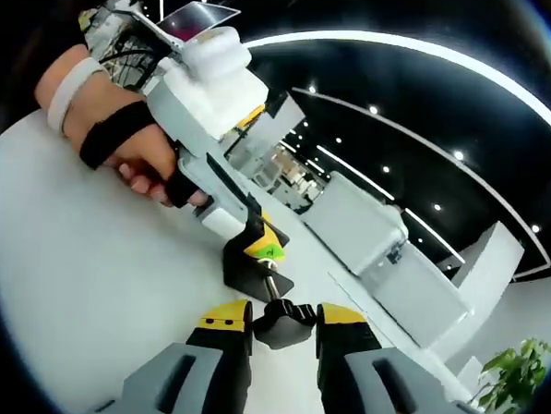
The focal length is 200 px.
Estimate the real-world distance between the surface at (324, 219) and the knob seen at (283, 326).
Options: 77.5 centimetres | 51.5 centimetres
77.5 centimetres
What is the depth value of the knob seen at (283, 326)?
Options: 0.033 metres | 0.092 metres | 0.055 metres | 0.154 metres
0.092 metres
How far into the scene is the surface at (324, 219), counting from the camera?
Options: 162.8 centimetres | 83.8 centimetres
83.8 centimetres
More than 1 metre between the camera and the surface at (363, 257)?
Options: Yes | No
No
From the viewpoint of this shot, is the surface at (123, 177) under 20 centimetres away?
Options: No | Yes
Yes
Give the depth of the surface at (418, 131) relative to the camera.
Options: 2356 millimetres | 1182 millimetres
2356 millimetres
